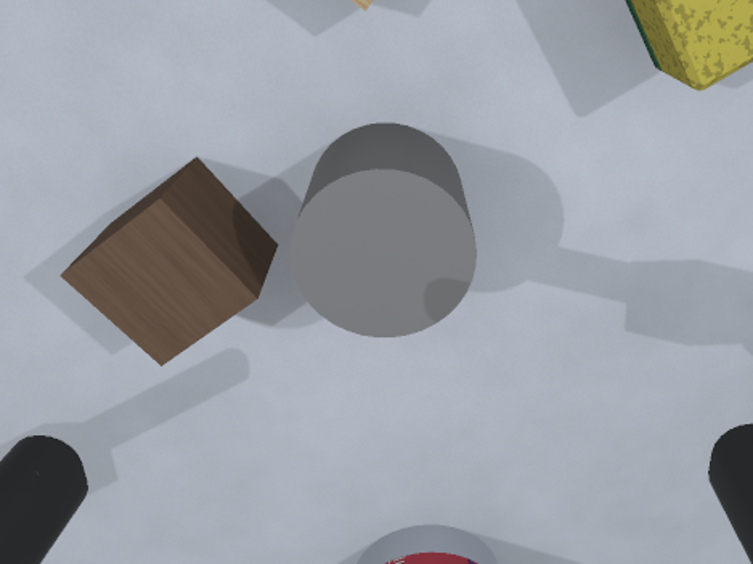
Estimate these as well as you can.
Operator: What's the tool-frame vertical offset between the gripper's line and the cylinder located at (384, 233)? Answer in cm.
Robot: 0.4 cm up
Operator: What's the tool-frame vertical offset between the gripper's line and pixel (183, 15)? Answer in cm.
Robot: 5.7 cm up
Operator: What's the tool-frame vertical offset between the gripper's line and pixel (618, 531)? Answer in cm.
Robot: 16.1 cm down
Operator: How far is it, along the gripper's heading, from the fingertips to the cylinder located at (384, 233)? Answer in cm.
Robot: ~9.0 cm
